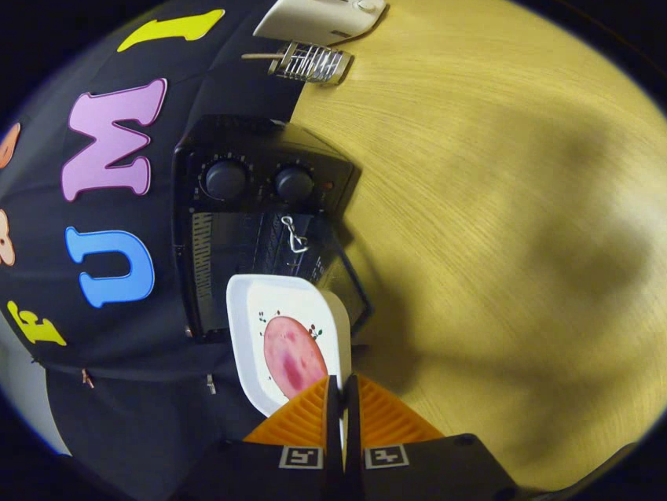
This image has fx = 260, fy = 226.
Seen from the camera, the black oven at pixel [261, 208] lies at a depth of 0.252 meters.
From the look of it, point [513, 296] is 0.138 meters from the camera.
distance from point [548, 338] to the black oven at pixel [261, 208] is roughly 0.275 meters
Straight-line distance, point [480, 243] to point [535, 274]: 0.048 meters.
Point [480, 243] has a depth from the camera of 0.161 meters.
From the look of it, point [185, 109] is 0.453 meters from the camera.
